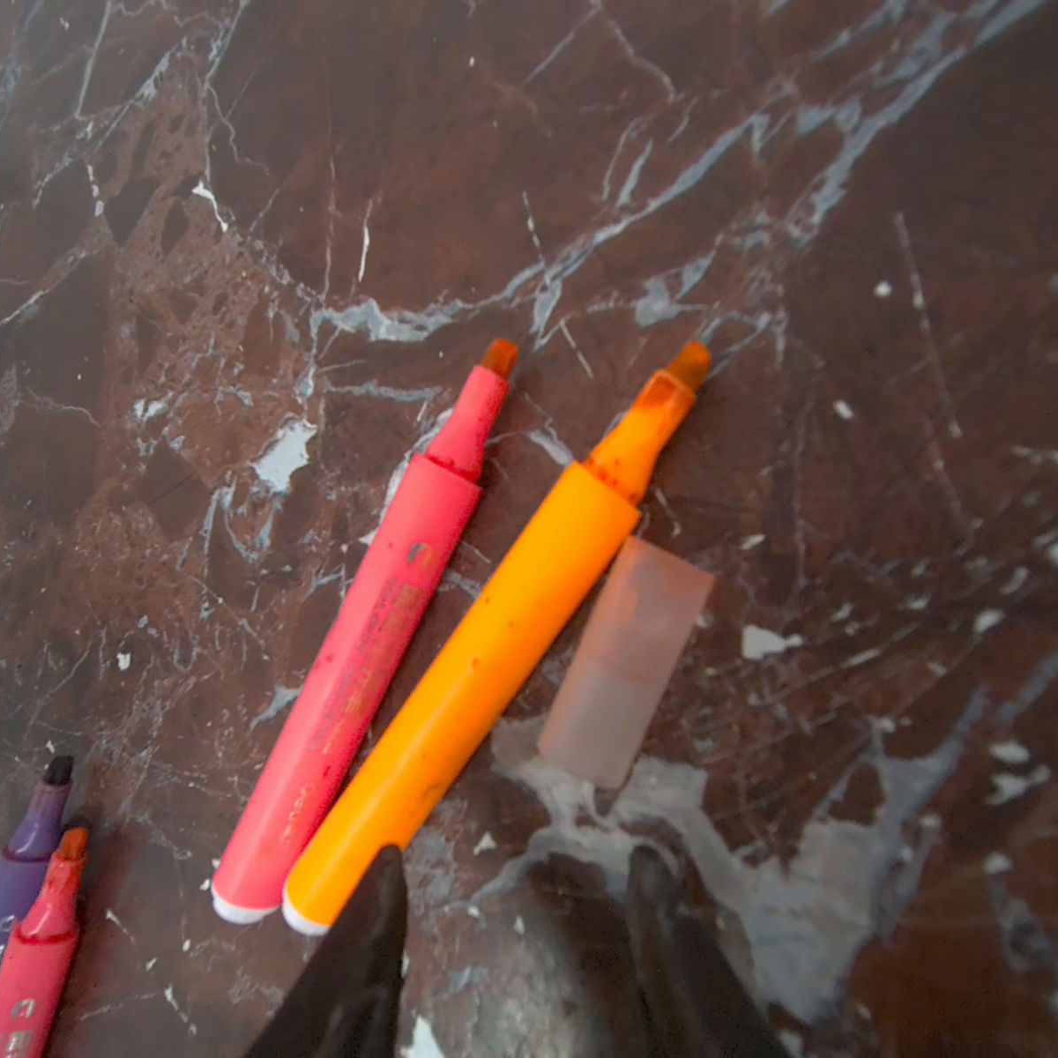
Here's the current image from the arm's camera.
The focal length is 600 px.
Pushing the orange pen seen at (585, 519) to the red pen seen at (45, 938) moves it, in depth from the camera, farther
In this picture, the pink pen seen at (433, 504) is positioned, with respect to the pen cap seen at (650, 604), to the left.
Answer: to be horizontally centred in the photo, the red pen seen at (45, 938) moves right.
If the robot picked up the red pen seen at (45, 938), it would carry it to the orange pen seen at (585, 519) by moving it to the right in the frame.
With the red pen seen at (45, 938) as reference, camera depth of the pen cap seen at (650, 604): closer.
Vertical direction of the pink pen seen at (433, 504) from the red pen seen at (45, 938) in the frame: up
Toward the red pen seen at (45, 938), the orange pen seen at (585, 519) must move in the image in this vertical direction: down.
